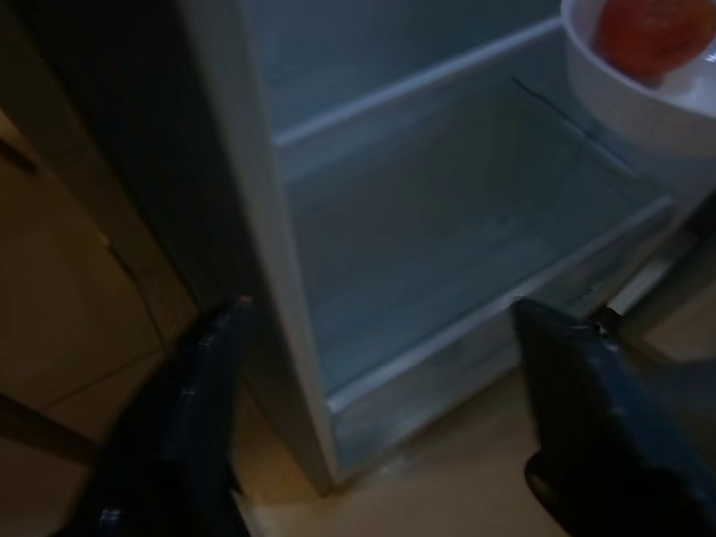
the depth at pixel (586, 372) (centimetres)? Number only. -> 7.6
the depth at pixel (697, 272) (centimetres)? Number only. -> 58.8
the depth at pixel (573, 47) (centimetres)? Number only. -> 29.1
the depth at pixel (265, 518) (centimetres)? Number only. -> 63.5
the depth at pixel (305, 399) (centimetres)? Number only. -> 33.6
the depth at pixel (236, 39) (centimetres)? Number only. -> 12.7
